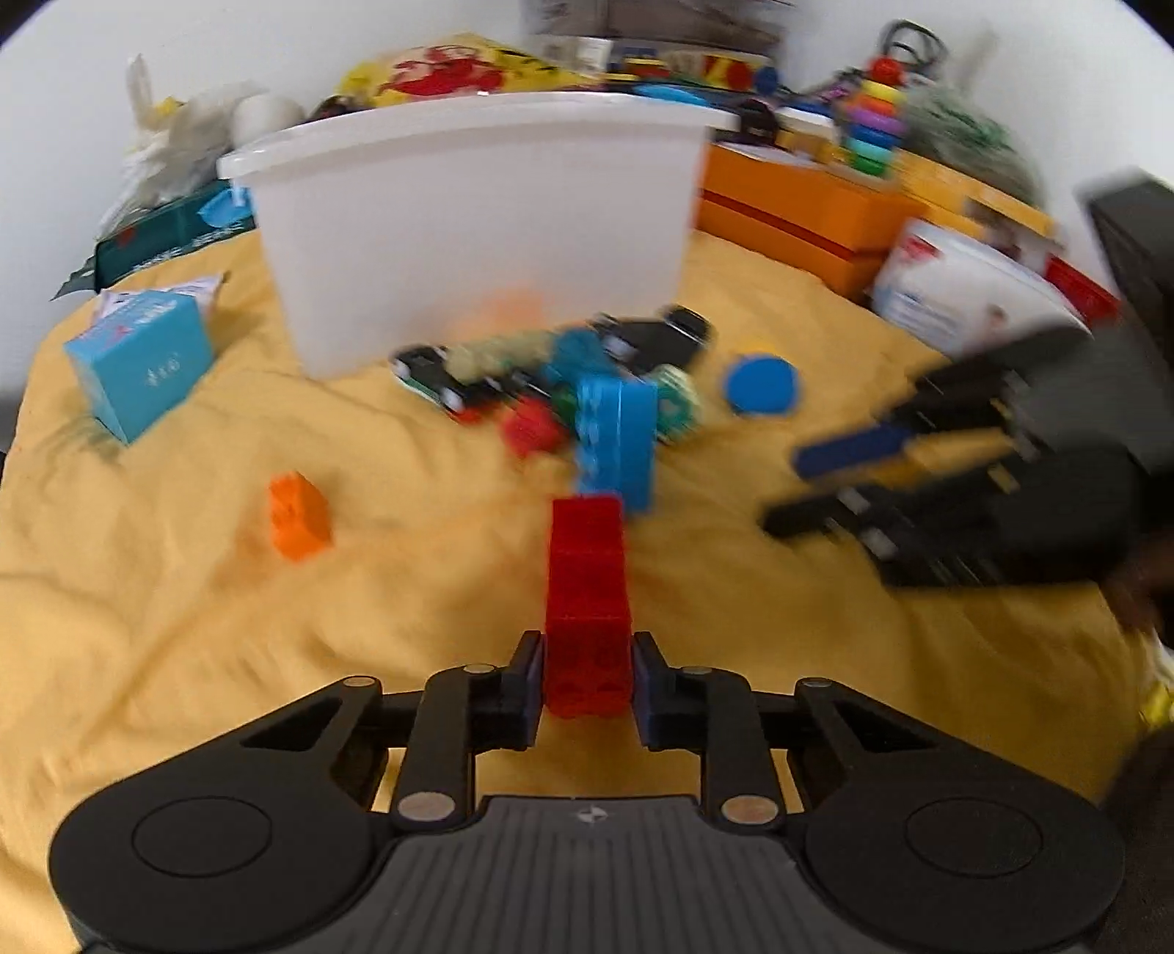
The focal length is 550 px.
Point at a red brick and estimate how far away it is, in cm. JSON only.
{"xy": [587, 609], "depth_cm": 12.6}
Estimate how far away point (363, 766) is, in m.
0.076
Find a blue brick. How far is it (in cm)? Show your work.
Position in the image: (614, 439)
Edges: (578, 445), (655, 447)
Apparent size = sqrt((655 - 578)**2 + (447 - 445)**2) = 77 px
True size ~ 2.6 cm
Distance from the camera = focal length * true size / apparent size = 550 * 2.6 / 77 = 18.6 cm
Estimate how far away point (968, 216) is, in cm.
33.3
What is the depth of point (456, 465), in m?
0.218
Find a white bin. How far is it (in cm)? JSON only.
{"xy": [478, 227], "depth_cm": 23.7}
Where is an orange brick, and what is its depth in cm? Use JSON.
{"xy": [296, 514], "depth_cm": 17.3}
